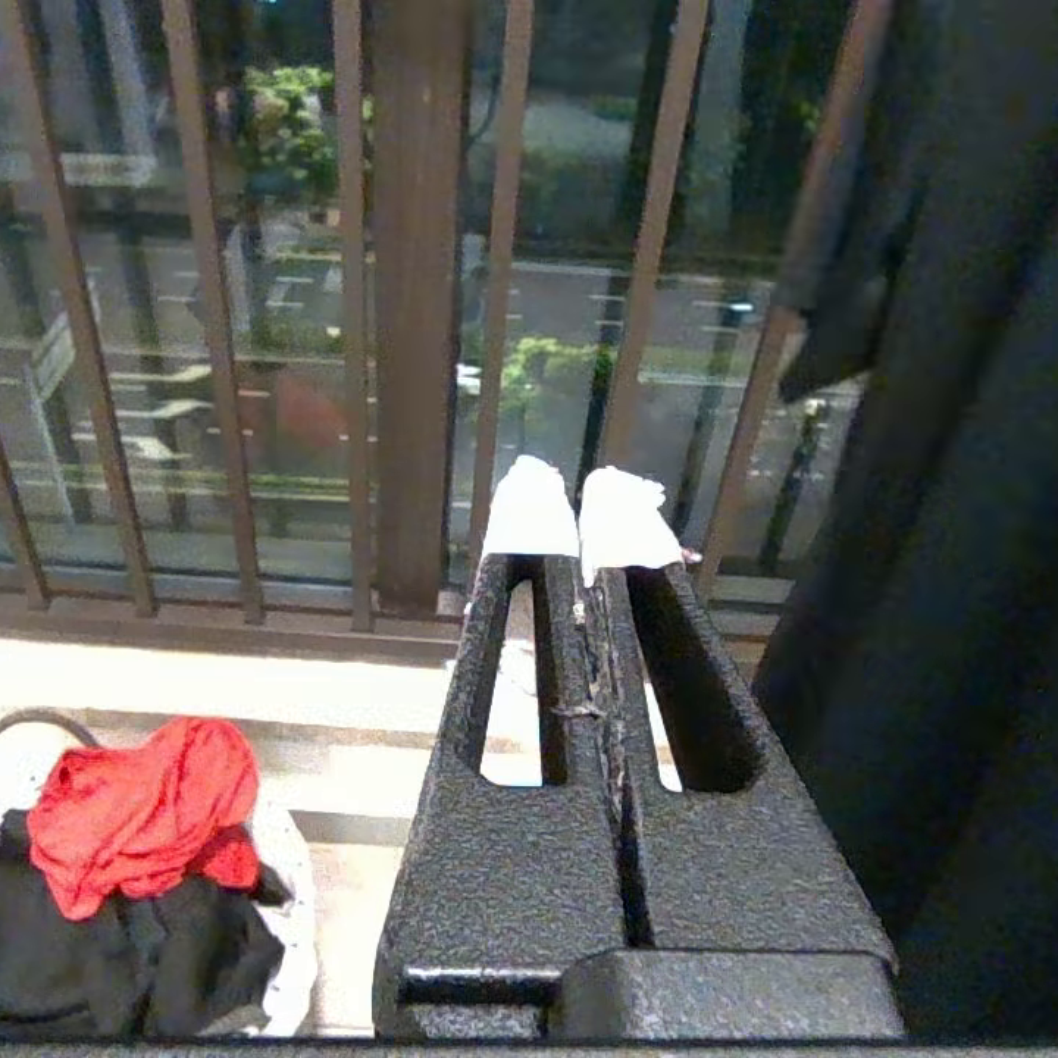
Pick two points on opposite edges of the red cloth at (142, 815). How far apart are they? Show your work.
Real size ~ 20.3 cm
Edge pixels: (31, 836), (255, 795)
Size in pixels = sqrt((255 - 31)**2 + (836 - 795)**2) = 228 px
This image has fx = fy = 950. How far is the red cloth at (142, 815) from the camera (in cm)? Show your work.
Distance from the camera = focal length * real size / size in pixels = 950 * 20.3 / 228 = 84.6 cm
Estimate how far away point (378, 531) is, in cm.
107.7
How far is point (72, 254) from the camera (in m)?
0.887
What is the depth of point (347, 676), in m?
1.148
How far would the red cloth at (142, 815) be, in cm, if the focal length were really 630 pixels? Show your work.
Distance from the camera = focal length * real size / size in pixels = 630 * 20.3 / 228 = 56.1 cm
